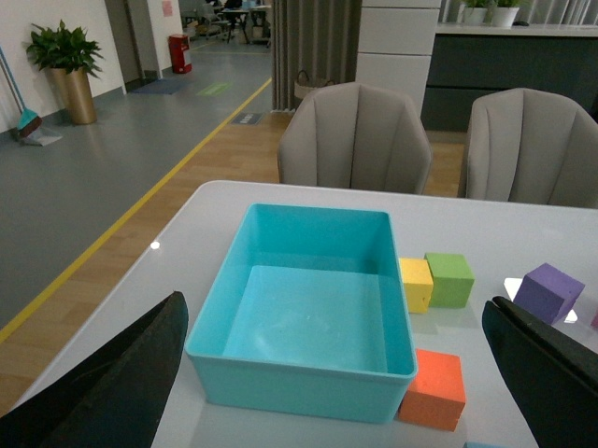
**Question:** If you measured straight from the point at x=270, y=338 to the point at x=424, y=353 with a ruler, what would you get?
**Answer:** Around 21.0 centimetres

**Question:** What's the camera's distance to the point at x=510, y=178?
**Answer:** Around 102.0 centimetres

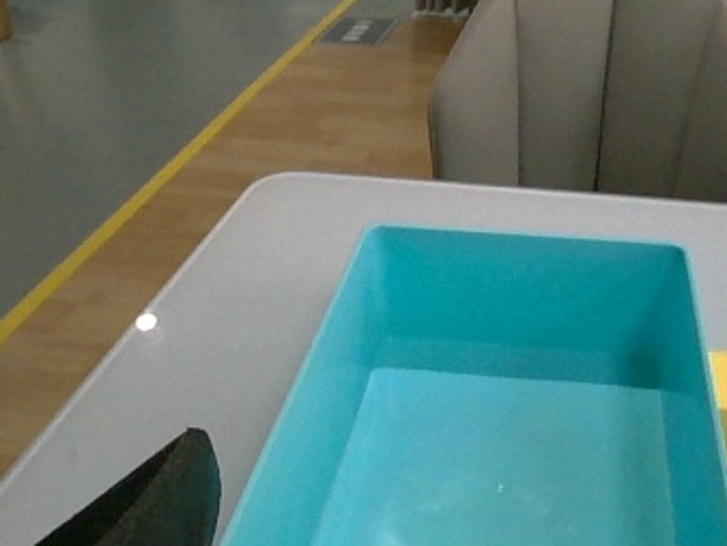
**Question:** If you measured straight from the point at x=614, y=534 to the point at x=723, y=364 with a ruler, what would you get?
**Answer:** Around 13.7 centimetres

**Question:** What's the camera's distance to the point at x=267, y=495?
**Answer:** Around 45.3 centimetres

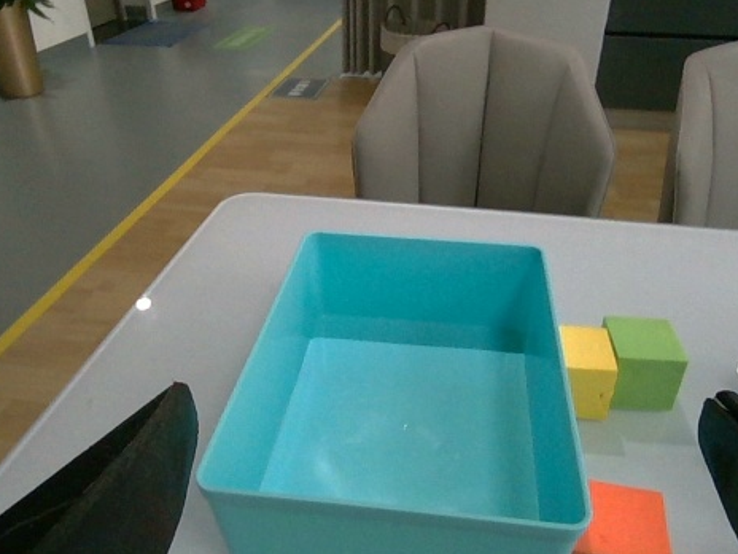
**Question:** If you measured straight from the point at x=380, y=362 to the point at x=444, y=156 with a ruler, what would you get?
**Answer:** Around 49.3 centimetres

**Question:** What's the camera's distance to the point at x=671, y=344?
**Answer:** Around 55.1 centimetres

